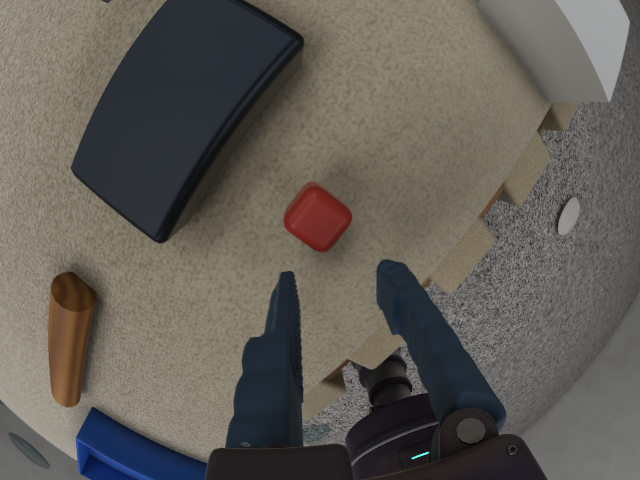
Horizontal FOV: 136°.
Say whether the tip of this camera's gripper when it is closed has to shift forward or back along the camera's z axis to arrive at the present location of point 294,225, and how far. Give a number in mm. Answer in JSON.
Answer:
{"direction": "back", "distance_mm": 46}

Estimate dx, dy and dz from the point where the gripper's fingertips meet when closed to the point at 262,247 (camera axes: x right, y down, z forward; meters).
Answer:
(-0.034, -0.031, 0.037)

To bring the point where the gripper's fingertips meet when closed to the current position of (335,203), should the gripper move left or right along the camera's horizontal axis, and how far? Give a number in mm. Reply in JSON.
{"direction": "right", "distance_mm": 26}

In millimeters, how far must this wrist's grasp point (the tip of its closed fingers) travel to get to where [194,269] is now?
110

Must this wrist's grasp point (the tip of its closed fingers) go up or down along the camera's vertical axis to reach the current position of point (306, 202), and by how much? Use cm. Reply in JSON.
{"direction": "up", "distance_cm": 5.9}

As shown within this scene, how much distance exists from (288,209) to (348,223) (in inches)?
1.46

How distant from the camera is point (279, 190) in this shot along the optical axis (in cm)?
22.0

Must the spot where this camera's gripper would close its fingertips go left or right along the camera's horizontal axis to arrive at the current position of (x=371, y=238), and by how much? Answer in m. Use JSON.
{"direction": "right", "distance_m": 0.064}

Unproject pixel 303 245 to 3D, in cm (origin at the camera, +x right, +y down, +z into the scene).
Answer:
(-1.5, 0.5, 23.9)

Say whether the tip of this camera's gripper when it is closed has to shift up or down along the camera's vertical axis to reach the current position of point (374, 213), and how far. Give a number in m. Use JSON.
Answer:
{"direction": "up", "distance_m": 0.062}

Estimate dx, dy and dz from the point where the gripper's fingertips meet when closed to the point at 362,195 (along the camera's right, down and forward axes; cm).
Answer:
(5.3, -7.7, 3.0)

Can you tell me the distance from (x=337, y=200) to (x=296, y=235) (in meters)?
0.032

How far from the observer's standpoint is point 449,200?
23.9 centimetres

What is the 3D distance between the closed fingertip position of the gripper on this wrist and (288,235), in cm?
5.6

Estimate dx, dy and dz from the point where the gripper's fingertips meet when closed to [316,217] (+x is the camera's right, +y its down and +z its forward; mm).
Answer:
(15, -51, -47)

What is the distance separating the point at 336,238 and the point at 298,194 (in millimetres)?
36

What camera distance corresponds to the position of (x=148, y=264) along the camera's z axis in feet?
0.754

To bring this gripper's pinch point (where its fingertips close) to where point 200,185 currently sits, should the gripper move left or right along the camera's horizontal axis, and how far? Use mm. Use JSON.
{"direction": "left", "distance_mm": 67}

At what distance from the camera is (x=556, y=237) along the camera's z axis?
1235 millimetres

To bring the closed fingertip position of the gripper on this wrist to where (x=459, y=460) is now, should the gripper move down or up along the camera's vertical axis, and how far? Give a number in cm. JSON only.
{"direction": "down", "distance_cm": 2.3}
